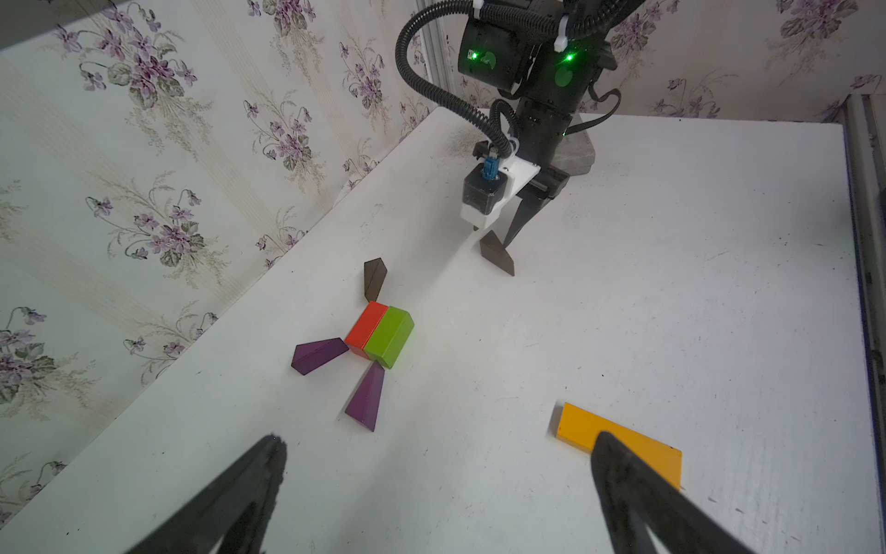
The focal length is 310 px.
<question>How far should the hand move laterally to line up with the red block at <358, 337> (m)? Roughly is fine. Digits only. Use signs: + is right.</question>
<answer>-0.09</answer>
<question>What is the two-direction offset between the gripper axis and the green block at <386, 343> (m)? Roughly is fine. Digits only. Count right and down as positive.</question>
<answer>(-0.06, 0.14)</answer>
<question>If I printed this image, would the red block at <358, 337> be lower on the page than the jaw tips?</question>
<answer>no</answer>
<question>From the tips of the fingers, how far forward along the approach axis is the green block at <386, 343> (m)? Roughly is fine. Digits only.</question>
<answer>0.22</answer>
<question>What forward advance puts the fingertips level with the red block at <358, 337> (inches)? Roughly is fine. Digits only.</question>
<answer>9</answer>
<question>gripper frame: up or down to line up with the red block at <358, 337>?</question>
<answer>down</answer>
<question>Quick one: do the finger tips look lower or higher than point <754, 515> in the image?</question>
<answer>higher</answer>
